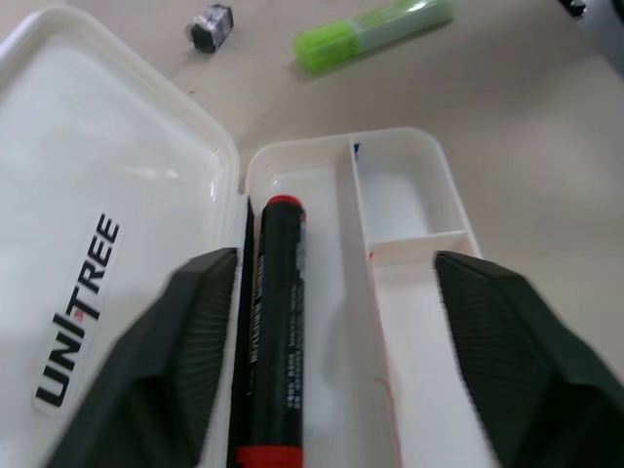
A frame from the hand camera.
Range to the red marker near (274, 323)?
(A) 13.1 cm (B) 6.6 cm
A
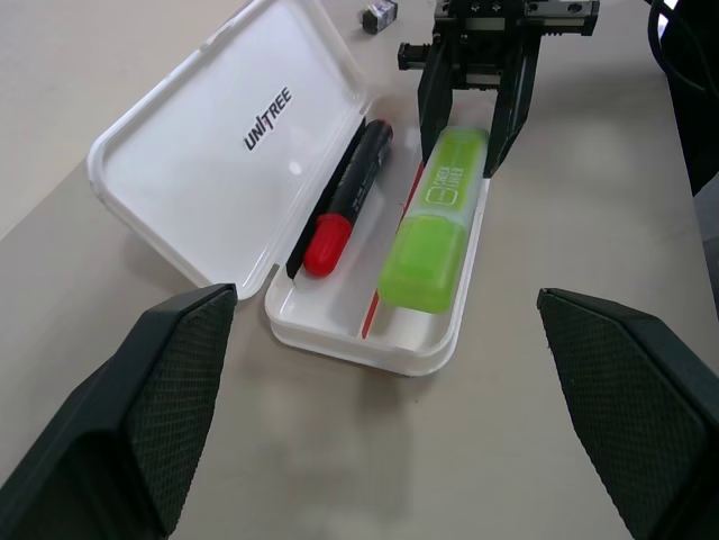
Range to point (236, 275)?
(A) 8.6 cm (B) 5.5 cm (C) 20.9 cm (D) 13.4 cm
C
